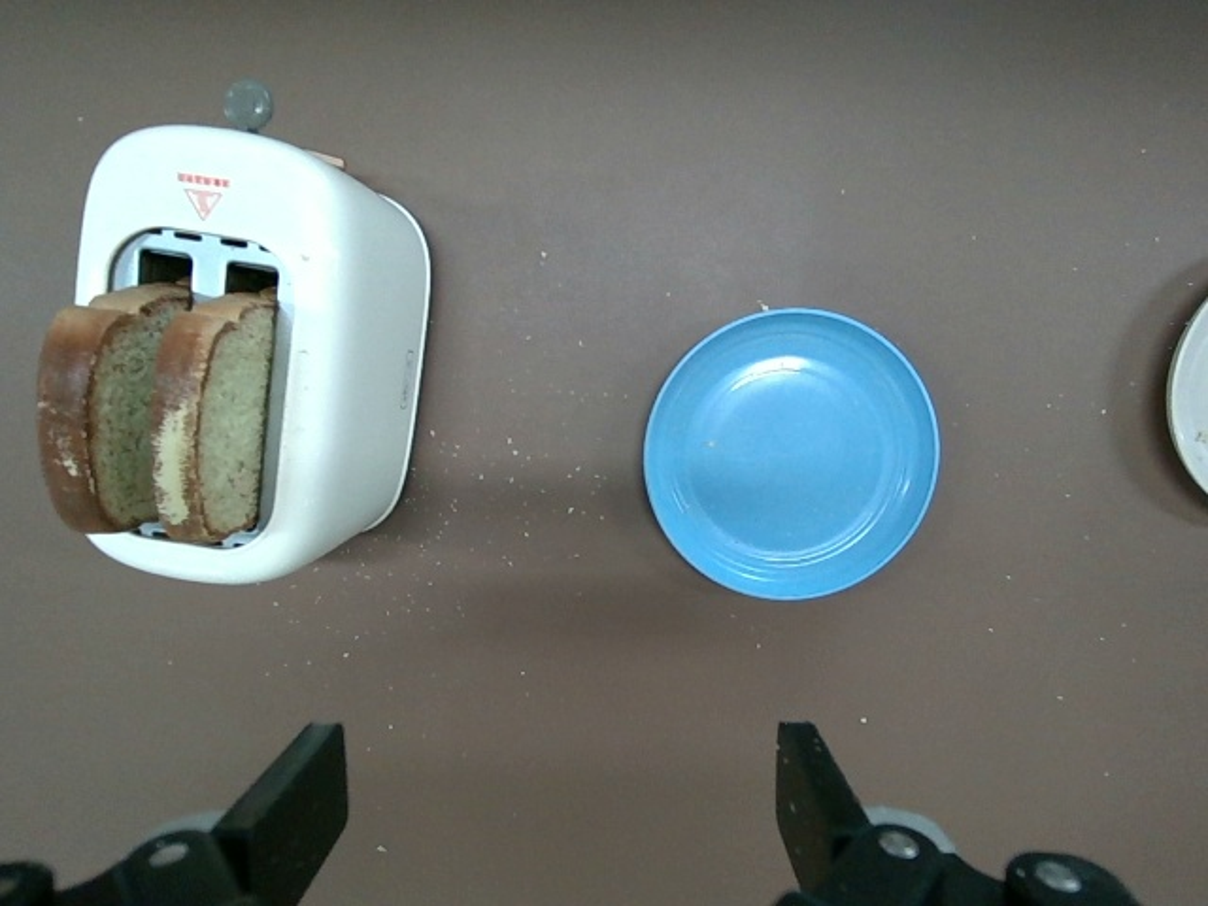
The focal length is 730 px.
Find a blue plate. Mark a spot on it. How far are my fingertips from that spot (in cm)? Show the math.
Where the fingertips would meet: pixel (564, 737), depth ≈ 16.4 cm
Blue plate: pixel (795, 433), depth ≈ 50.8 cm
Forward = object depth - fingertip depth = 50.8 - 16.4 = 34.4 cm
Right of the fingertips ≈ 13.9 cm
Down from the fingertips ≈ -8.2 cm
Straight-line distance = sqrt(forward^2 + right^2 + down^2) = sqrt(34.4^2 + 13.9^2 + (-8.2)^2) = 38.0 cm
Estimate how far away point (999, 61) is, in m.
0.481
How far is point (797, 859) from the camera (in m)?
0.134
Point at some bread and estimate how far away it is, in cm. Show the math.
Pixel: (99, 350)
Opposite edges: (82, 531), (121, 291)
Size in the image = sqrt((121 - 82)^2 + (531 - 291)^2) = 243 px
True size ≈ 10.3 cm
Depth = focal length * true size / size in the image = 730 * 10.3 / 243 = 30.9 cm
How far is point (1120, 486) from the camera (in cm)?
52.1
